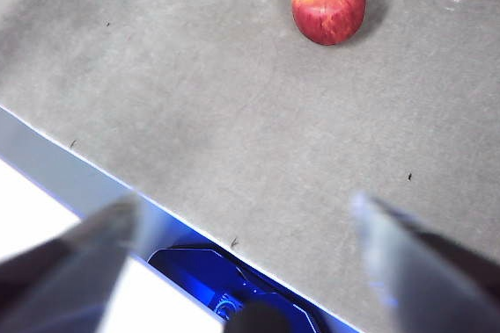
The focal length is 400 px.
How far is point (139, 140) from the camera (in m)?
0.42
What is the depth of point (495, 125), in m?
0.34
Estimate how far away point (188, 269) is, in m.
1.03
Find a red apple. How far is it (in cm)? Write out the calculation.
Pixel: (328, 3)
Edge pixels: (291, 2), (365, 2)
Apparent span = 365 − 291 = 74 px
Real span ≈ 6.7 cm
Distance = focal length × real span ÷ apparent span = 400 × 6.7 ÷ 74 = 36.2 cm
